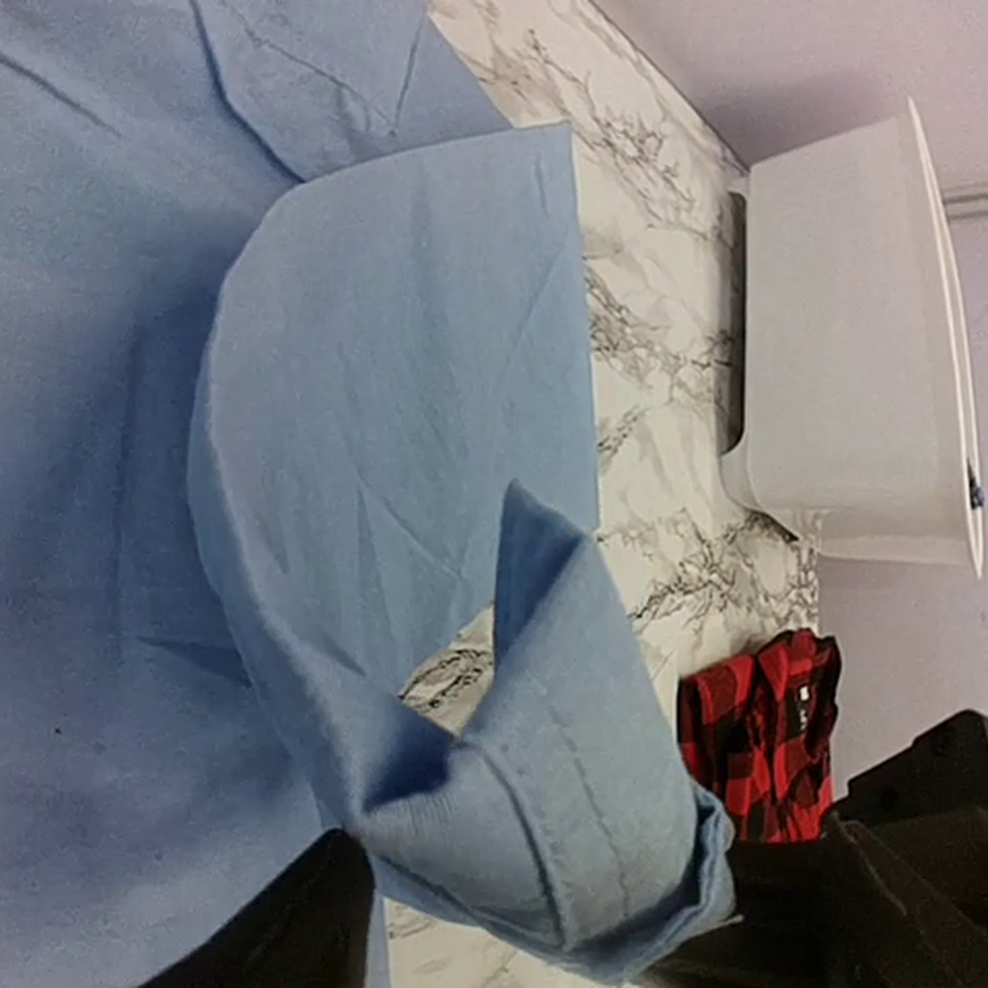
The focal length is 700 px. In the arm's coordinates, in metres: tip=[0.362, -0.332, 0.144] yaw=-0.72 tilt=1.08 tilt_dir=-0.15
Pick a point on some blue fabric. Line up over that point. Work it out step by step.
Blue fabric: at (118, 777)
Spot straight below the gripper: (192, 723)
Offset right in the image ≈ -0.024 m
Offset up in the image ≈ -0.012 m
Image right, in the arm's axes = (cos(yaw), sin(yaw)) = (cos(-0.72), sin(-0.72)) = (0.752, -0.659)
Image up, in the arm's axes = (-sin(yaw), cos(yaw)) = (0.659, 0.752)
Move = offset right * image right + offset up * image up = -0.024 * (0.752, -0.659) + (-0.012) * (0.659, 0.752) = (-0.026, 0.007) m
Target = tip + move = (0.362, -0.332) + (-0.026, 0.007) = (0.336, -0.325) m
Distance to move = sqrt((-0.026)^2 + 0.007^2) = 0.027 m
Lined up to begin with (within 0.02 m)? 0.027 >= 0.02, so no
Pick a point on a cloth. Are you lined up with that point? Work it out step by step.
Cloth: at (760, 711)
Spot straight below the gripper: (192, 723)
Offset right in the image ≈ 0.362 m
Offset up in the image ≈ -0.062 m
Image right, in the arm's axes = (cos(yaw), sin(yaw)) = (cos(-0.72), sin(-0.72)) = (0.752, -0.659)
Image up, in the arm's axes = (-sin(yaw), cos(yaw)) = (0.659, 0.752)
Move = offset right * image right + offset up * image up = 0.362 * (0.752, -0.659) + (-0.062) * (0.659, 0.752) = (0.231, -0.285) m
Target = tip + move = (0.362, -0.332) + (0.231, -0.285) = (0.593, -0.617) m
Distance to move = sqrt(0.231^2 + (-0.285)^2) = 0.367 m
Lined up (within 0.02 m)? 0.367 >= 0.02, so no
